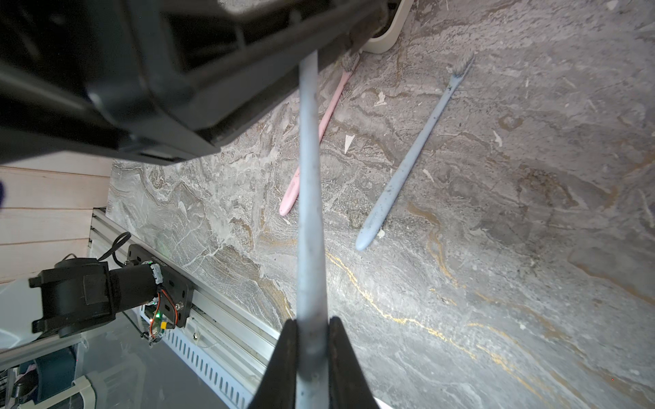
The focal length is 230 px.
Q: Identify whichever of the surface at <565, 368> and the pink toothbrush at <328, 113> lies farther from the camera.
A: the pink toothbrush at <328, 113>
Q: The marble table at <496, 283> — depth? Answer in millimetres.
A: 182 millimetres
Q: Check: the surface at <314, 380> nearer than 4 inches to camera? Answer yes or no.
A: yes
